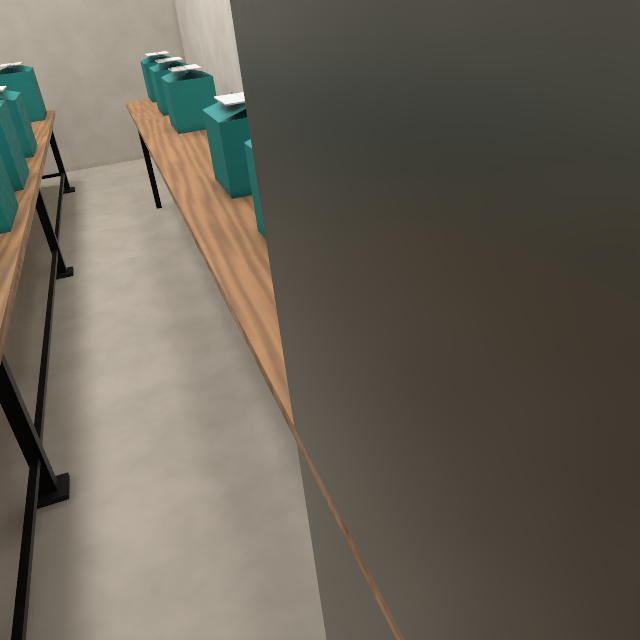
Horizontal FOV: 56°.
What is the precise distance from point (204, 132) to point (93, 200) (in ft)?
9.294

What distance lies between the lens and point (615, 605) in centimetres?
31.8

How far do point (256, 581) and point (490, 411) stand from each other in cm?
178.1

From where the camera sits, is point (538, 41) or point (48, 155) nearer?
point (538, 41)

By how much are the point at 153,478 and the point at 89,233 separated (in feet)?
11.016

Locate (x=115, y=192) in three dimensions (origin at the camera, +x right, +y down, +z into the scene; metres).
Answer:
(-2.144, -1.337, 6.248)

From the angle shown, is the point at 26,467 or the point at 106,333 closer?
the point at 26,467

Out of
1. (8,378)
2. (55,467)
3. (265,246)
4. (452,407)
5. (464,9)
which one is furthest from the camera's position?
(55,467)

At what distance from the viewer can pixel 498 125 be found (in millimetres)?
311

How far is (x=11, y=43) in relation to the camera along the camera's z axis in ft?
21.405

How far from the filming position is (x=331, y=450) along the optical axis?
34.65 inches

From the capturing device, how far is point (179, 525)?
7.203 feet

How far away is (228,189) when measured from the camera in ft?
8.101

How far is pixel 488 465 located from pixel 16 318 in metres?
4.013

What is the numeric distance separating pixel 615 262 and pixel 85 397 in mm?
3049

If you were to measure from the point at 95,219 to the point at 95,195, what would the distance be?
849 millimetres

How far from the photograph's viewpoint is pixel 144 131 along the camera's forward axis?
3.944 m

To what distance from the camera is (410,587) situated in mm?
671

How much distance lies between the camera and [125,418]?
279.9 centimetres

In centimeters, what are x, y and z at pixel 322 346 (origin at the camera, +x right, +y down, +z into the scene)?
(0.3, 3.5, 77.7)

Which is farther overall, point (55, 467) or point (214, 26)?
point (214, 26)

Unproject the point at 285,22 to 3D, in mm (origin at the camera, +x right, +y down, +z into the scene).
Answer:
(-34, -296, 593)

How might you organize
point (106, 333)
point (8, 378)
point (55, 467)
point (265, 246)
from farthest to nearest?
point (106, 333)
point (55, 467)
point (8, 378)
point (265, 246)
